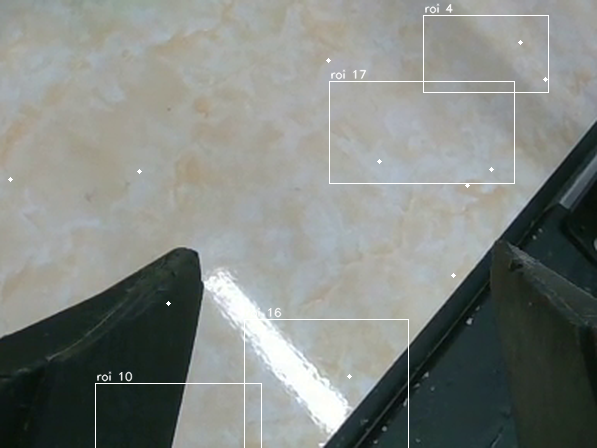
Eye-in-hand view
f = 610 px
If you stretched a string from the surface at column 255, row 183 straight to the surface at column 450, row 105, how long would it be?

19.1 centimetres

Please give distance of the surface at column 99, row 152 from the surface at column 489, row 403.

29.5 centimetres

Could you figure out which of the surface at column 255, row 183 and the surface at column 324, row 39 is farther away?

the surface at column 324, row 39

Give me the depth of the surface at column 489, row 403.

39.8 centimetres

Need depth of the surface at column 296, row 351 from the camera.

36.8 centimetres

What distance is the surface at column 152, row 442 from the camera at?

11.8 centimetres

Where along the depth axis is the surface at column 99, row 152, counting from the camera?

36.6 centimetres

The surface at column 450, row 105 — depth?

48.7 centimetres

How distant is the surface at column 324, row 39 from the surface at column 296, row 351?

23.9 centimetres

